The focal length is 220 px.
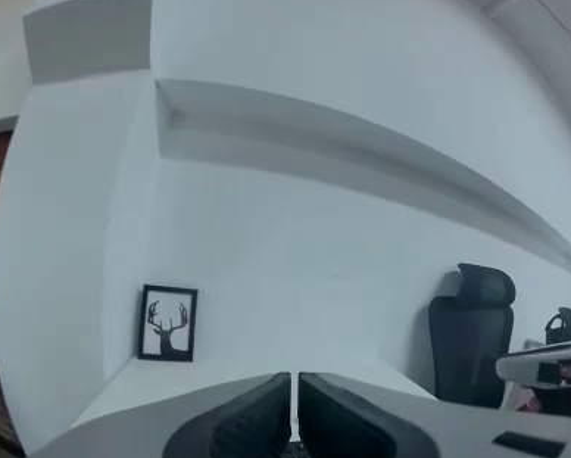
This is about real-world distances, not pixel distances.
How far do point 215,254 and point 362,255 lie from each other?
0.466 metres

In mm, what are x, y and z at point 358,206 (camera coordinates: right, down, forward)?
(242, -77, 725)

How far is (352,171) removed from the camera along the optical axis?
2.414 feet

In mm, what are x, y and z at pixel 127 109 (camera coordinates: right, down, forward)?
(-354, -280, 426)

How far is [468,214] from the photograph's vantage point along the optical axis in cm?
85.1

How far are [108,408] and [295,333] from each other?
51.4 cm

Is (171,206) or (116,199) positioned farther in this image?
(171,206)

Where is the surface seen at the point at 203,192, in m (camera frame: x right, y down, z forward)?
(-0.234, -0.109, 0.626)

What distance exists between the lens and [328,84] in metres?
0.562

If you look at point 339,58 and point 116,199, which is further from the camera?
point 339,58

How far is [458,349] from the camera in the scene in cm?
62.8

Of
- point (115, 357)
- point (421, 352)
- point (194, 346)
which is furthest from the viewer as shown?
point (421, 352)

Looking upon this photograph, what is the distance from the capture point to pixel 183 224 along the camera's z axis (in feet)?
1.976

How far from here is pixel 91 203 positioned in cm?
38.9

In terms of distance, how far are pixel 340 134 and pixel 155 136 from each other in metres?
0.538

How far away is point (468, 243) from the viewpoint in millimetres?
833

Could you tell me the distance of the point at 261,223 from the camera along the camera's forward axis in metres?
0.651

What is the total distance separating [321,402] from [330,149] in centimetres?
74.9

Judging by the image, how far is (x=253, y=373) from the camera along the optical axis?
0.503m

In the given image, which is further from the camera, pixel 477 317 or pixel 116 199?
pixel 477 317

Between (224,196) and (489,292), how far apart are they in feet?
3.531

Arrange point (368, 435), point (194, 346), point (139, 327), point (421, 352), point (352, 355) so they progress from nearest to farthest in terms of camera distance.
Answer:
point (368, 435), point (139, 327), point (194, 346), point (352, 355), point (421, 352)

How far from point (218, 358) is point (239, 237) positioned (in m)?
0.358
